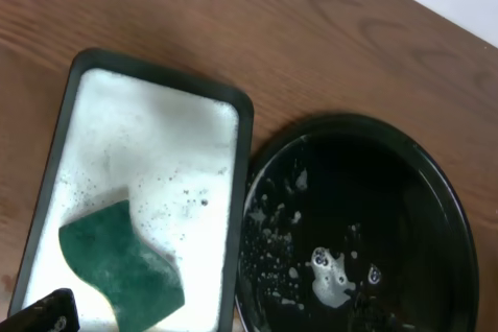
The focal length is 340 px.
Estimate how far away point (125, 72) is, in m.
0.349
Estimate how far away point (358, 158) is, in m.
0.442
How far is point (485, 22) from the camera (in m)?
0.558
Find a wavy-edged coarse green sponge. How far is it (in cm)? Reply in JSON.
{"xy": [120, 268], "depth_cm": 30.1}
